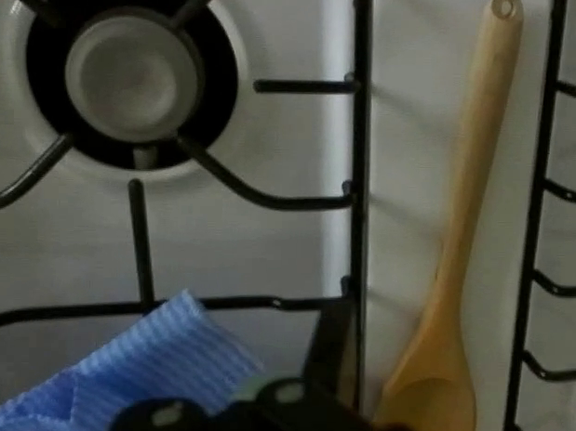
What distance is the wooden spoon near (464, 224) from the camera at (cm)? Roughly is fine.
38
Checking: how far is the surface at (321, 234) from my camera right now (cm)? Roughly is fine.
41
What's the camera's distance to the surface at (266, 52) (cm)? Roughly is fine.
37
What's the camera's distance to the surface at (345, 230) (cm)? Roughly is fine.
40
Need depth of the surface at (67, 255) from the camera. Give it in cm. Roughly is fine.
40
